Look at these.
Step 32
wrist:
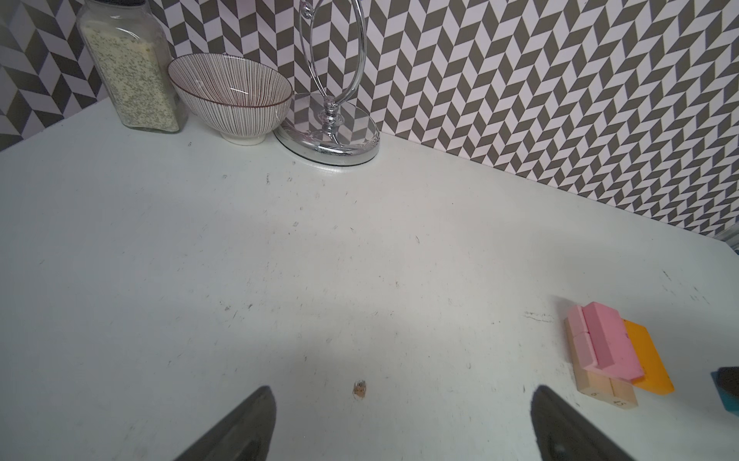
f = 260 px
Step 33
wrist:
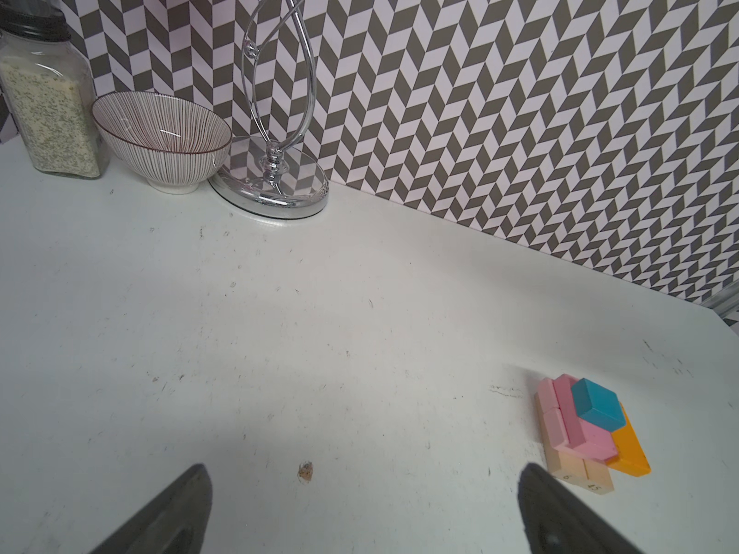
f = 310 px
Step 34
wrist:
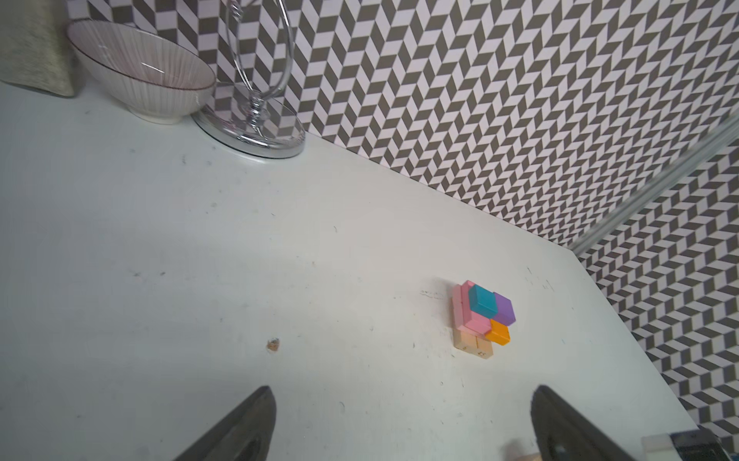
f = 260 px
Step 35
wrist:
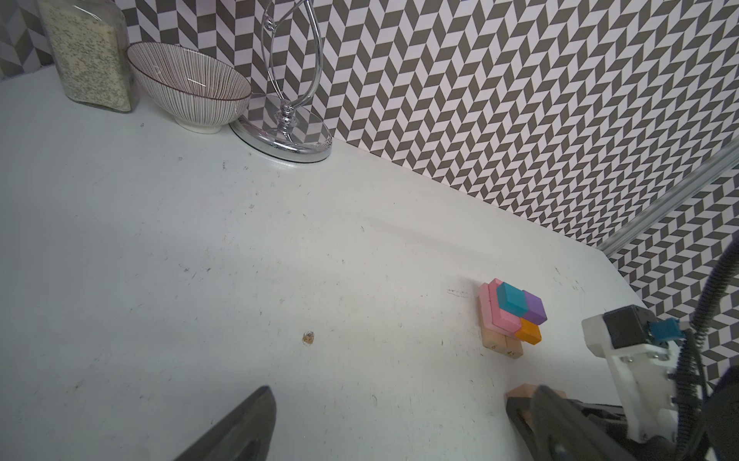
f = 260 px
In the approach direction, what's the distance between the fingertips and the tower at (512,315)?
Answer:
17.8 cm
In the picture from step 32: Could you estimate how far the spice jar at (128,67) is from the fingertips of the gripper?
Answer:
35.0 cm
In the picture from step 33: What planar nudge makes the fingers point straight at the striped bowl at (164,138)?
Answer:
left by 21.1 cm, up by 8.4 cm
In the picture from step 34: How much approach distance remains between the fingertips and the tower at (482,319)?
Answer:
18.1 cm
